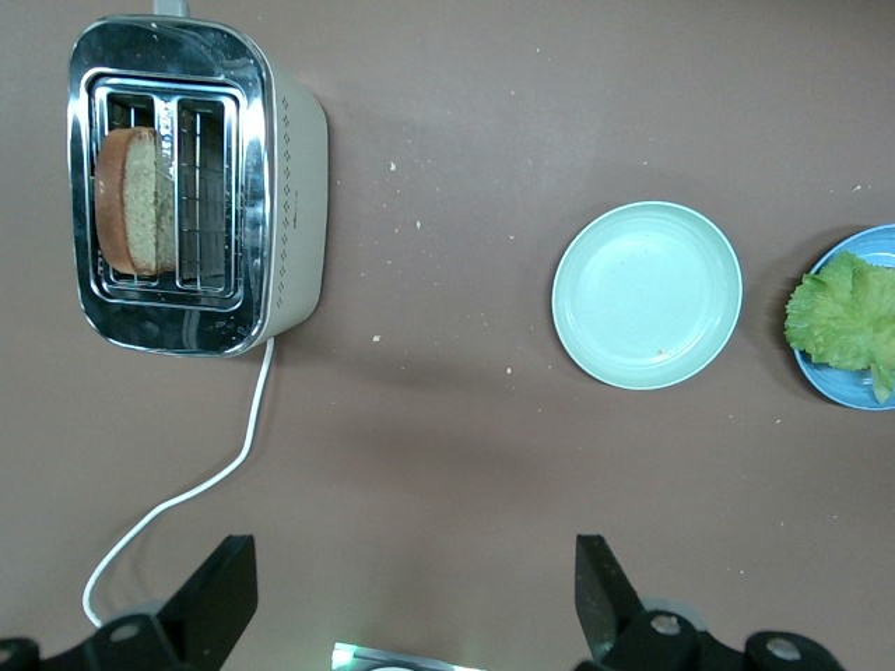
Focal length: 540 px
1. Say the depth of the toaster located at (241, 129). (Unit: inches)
15.4 inches
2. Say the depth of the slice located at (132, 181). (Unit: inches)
14.4 inches
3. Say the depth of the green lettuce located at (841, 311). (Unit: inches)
21.5 inches
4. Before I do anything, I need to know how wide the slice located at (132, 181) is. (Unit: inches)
2.2 inches
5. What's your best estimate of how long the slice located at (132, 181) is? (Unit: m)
0.100 metres
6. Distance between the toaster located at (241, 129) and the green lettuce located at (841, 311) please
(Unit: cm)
58.3 centimetres
